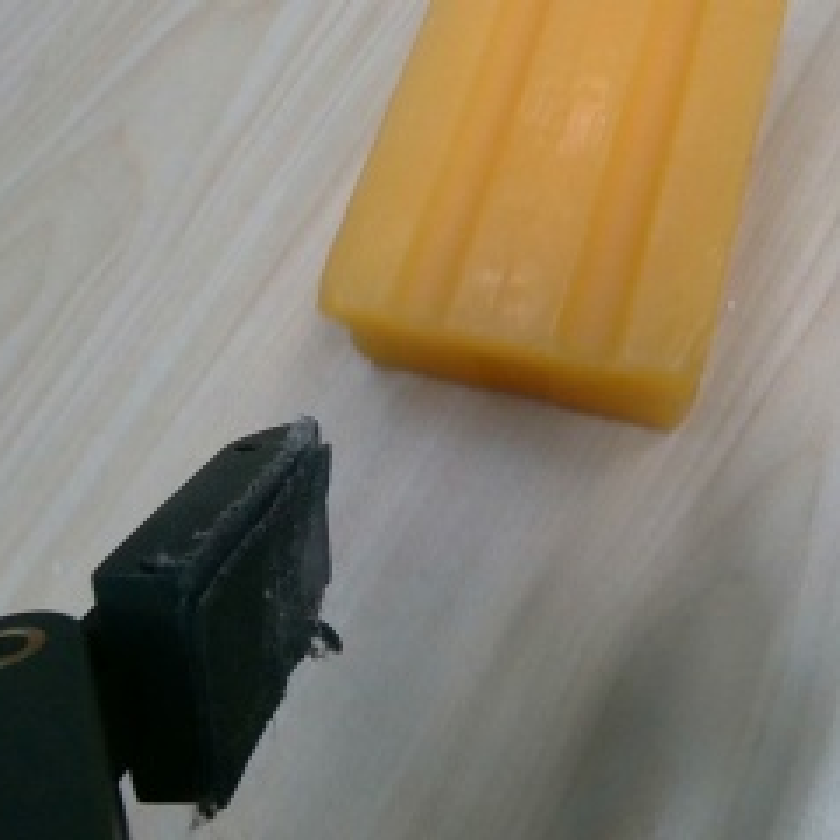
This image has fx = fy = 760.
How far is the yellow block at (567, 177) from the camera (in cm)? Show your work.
Actual size: about 6.8 cm
Opposite edges: (382, 135), (737, 217)
Size in pixels = sqrt((737 - 382)^2 + (217 - 135)^2) = 364 px
Depth = focal length * actual size / size in pixels = 760 * 6.8 / 364 = 14.2 cm
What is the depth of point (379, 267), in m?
0.14
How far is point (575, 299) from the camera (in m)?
0.13
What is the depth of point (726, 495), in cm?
14.9
